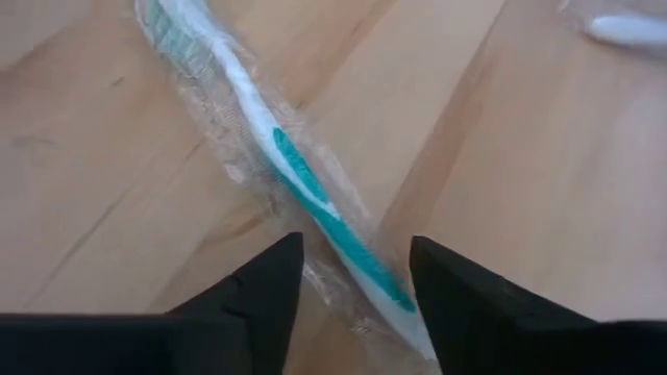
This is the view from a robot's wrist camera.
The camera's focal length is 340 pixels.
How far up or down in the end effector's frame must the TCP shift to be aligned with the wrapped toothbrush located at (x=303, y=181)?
2.0 cm up

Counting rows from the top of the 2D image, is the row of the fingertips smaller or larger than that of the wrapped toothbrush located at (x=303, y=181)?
larger

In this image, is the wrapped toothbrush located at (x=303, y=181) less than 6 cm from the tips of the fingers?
yes

